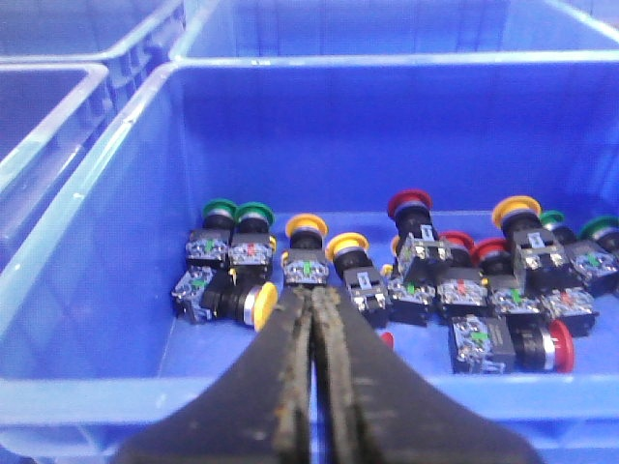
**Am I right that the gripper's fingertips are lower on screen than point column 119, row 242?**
Yes.

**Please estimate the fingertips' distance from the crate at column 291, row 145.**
Straight-line range from the fingertips to the crate at column 291, row 145: 335 mm.

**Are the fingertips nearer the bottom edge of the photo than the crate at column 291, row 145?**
Yes.

